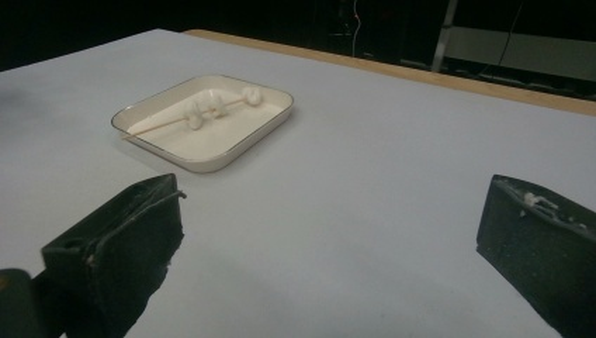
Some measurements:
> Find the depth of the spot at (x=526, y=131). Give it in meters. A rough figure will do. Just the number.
0.31
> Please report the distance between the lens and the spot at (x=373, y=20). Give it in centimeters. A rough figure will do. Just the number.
174
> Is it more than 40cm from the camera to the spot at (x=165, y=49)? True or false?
True.
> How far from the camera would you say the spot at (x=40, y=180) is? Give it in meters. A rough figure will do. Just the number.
0.26
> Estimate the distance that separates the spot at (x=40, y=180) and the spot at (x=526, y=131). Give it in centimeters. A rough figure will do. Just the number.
46
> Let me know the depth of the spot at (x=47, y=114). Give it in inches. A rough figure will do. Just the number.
14
